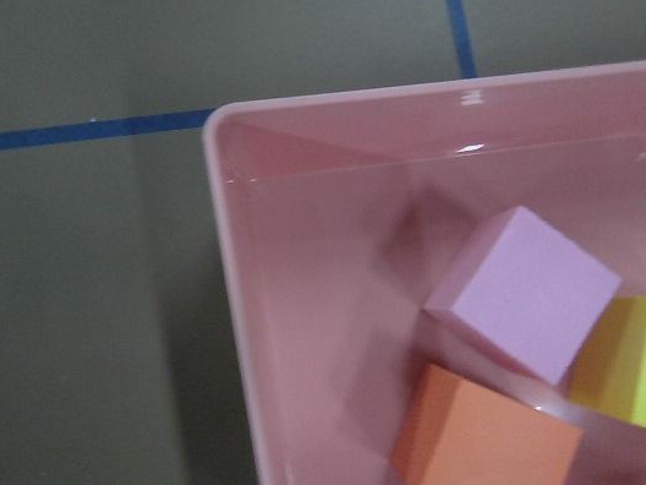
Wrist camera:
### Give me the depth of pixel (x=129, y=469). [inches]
12.5 inches.

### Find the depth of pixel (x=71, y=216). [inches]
12.8 inches.

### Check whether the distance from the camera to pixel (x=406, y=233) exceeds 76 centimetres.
No.

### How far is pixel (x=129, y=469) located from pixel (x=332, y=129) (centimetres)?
21.9 centimetres.

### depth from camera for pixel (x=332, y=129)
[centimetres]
27.2 centimetres.

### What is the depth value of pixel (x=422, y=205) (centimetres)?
34.2 centimetres.

